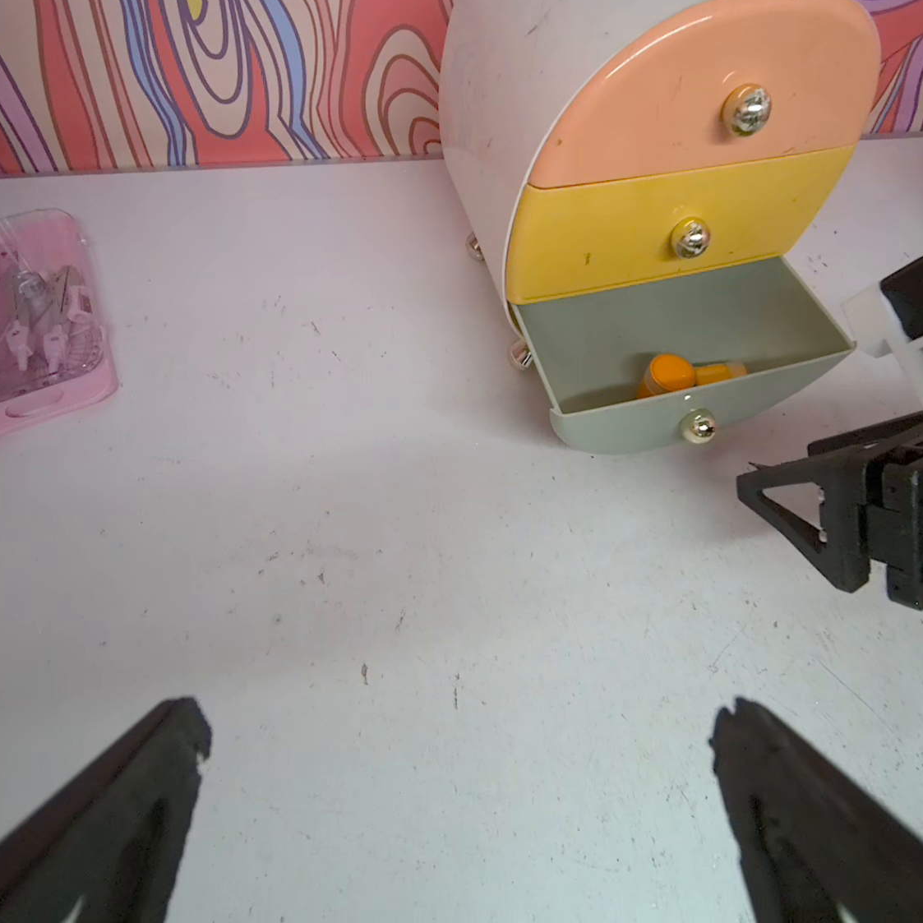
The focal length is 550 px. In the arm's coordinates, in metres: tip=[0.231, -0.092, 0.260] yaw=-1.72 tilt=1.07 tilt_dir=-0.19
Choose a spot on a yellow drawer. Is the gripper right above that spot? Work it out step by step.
Yellow drawer: at (592, 236)
Spot straight below the gripper: (421, 793)
Gap right in the picture ≈ 0.089 m
Gap up in the picture ≈ 0.252 m
Picture right, in the arm's axes = (cos(yaw), sin(yaw)) = (cos(-1.72), sin(-1.72)) = (-0.149, -0.989)
Picture up, in the arm's axes = (-sin(yaw), cos(yaw)) = (0.989, -0.149)
Move = gap right · picture right + gap up · picture up = 0.089 · (-0.149, -0.989) + 0.252 · (0.989, -0.149) = (0.236, -0.126) m
Target = tip + move = (0.231, -0.092) + (0.236, -0.126) = (0.467, -0.218) m
Length of the move = √(0.236² + (-0.126)²) = 0.268 m
Lined up (within 0.02 m)? 0.268 ≥ 0.02, so no
